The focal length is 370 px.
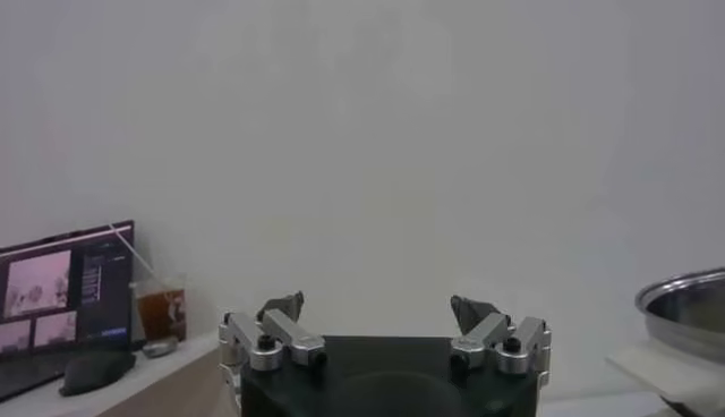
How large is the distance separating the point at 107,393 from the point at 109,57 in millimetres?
703

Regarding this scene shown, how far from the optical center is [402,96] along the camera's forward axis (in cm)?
69.3

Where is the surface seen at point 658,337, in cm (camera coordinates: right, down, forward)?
(24.3, 10.5, 30.5)

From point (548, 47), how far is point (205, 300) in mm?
804

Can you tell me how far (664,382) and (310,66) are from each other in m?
0.691

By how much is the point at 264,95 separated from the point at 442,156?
37.0 cm

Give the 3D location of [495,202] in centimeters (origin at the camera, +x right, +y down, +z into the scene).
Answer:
(23.2, -1.4, 65.9)

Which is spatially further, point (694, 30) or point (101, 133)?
point (101, 133)

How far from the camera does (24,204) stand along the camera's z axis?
0.838 meters

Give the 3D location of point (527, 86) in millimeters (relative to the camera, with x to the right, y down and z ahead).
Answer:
(288, -218, 656)

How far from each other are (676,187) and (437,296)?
0.434 meters

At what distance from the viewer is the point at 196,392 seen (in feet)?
2.447

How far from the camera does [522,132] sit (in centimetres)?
65.5

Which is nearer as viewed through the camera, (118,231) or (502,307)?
(502,307)

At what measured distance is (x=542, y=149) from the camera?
64.8 cm

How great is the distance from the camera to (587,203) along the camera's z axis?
63.3 cm

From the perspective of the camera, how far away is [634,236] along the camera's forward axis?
0.618 m

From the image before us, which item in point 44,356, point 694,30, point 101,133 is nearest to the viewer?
point 694,30

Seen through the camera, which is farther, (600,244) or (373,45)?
(373,45)

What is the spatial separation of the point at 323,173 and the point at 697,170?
63.4cm

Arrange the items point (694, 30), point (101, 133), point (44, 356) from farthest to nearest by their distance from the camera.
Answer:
point (101, 133) > point (44, 356) > point (694, 30)

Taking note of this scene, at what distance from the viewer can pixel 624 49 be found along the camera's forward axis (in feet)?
2.073

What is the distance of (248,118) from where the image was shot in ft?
2.442
